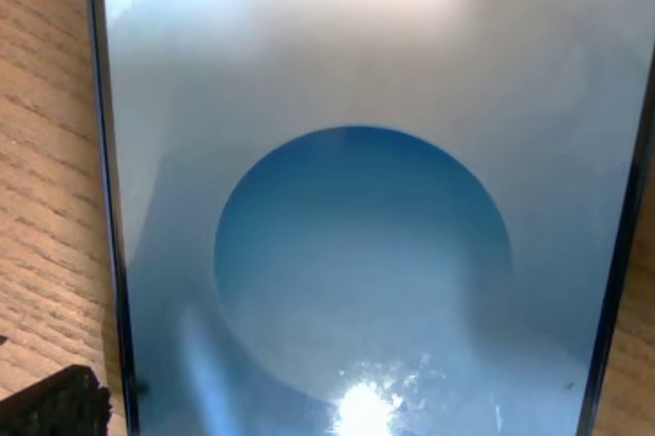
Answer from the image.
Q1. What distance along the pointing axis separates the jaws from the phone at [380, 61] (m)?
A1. 0.010 m

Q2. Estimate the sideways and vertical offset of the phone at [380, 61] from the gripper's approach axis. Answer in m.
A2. left: 0.001 m, then up: 0.054 m

